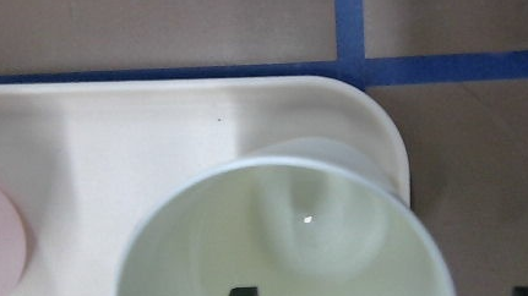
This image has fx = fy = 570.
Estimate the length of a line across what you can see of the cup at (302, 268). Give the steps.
Physical size ~ 7.7 cm
Edges: (120, 268), (446, 268)
Size in pixels = 446 - 120 = 326 px
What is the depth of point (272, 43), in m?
0.202
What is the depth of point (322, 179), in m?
0.206
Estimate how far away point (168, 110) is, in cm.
20.3
